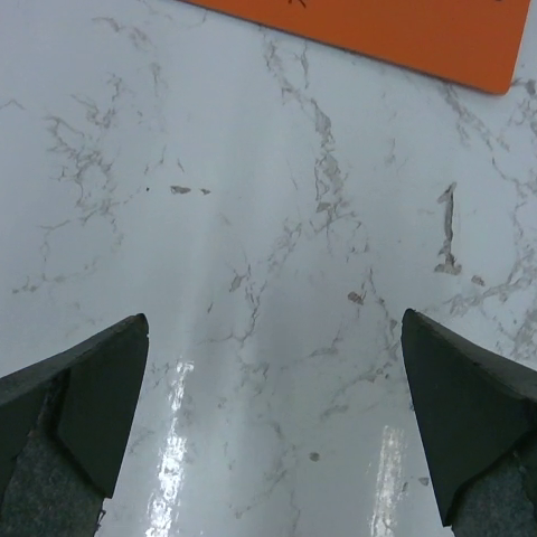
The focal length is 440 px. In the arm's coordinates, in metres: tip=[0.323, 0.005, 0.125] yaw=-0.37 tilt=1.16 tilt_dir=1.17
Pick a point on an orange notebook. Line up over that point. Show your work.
Orange notebook: pixel (463, 41)
Going straight down, the gripper lands at: (264, 354)
Error right in the picture ≈ 0.135 m
Error up in the picture ≈ 0.212 m
Picture right, in the arm's axes = (cos(yaw), sin(yaw)) = (cos(-0.37), sin(-0.37)) = (0.932, -0.362)
Picture up, in the arm's axes = (-sin(yaw), cos(yaw)) = (0.362, 0.932)
Move = error right × picture right + error up × picture up = 0.135 × (0.932, -0.362) + 0.212 × (0.362, 0.932) = (0.203, 0.149) m
Target = tip + move = (0.323, 0.005) + (0.203, 0.149) = (0.526, 0.154) m
Distance to move = √(0.203² + 0.149²) = 0.252 m
Lined up before moving (within 0.02 m)? 0.252 ≥ 0.02, so no
